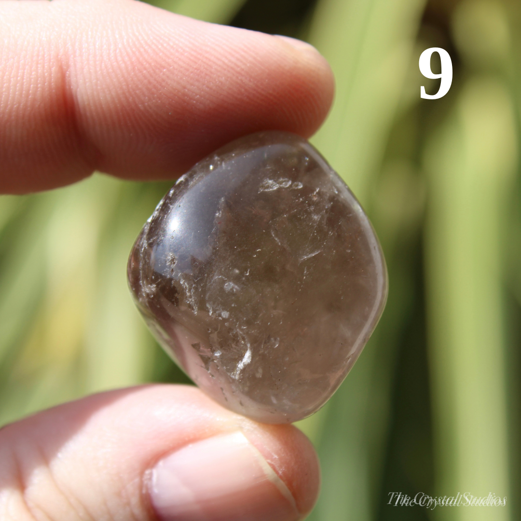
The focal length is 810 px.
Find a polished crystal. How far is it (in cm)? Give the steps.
Location: (261, 277)
Endpoints: (242, 137), (280, 421)
Apparent size = sqrt((280 - 242)**2 + (421 - 137)**2) = 287 px
True size ~ 3.1 cm
Depth = focal length * true size / apparent size = 810 * 3.1 / 287 = 8.7 cm
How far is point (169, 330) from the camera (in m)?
0.090
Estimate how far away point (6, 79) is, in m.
0.096
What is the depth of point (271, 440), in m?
0.090
